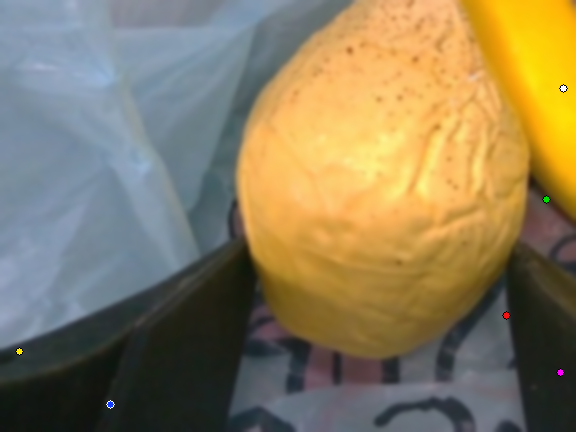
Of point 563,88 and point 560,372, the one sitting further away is point 563,88.
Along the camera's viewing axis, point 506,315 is 168 millimeters out.
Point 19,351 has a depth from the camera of 87 millimeters.
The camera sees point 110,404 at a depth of 84 millimeters.
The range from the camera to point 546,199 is 168 millimeters.
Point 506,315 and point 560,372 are 79 millimeters apart.
